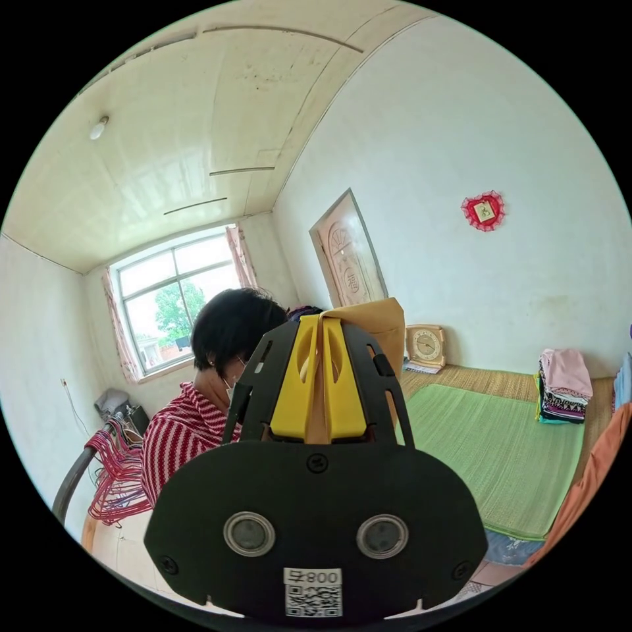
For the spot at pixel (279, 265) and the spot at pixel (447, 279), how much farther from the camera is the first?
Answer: The gap is 2.40 meters.
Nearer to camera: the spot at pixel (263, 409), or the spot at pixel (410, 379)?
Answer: The spot at pixel (263, 409), by the look of it.
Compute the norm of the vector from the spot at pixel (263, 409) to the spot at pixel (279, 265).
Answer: That's roughly 3.82 meters.
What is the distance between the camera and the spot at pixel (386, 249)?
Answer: About 1.65 meters.
